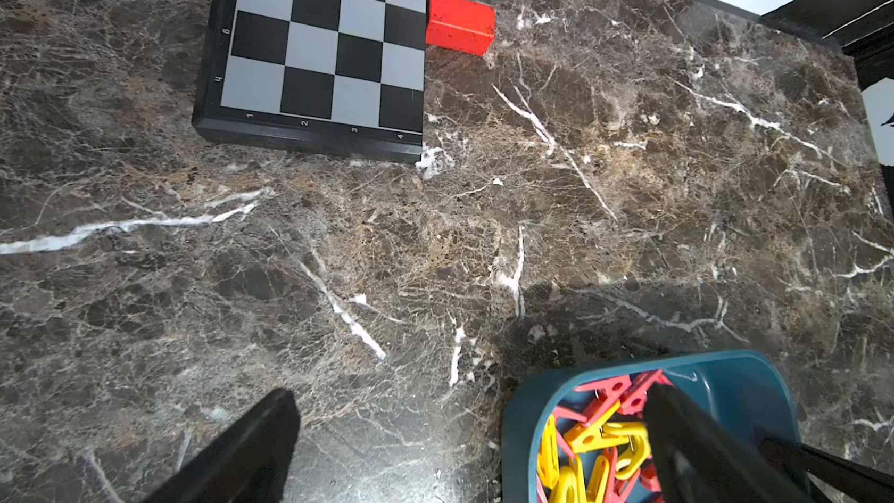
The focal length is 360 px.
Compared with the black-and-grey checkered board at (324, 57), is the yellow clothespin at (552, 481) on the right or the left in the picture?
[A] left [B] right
[B] right
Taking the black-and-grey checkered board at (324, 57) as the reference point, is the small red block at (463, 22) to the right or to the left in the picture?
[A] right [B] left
[A] right
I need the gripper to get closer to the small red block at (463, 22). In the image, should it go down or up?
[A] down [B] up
[B] up
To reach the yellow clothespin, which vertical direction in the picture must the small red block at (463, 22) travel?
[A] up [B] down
[B] down
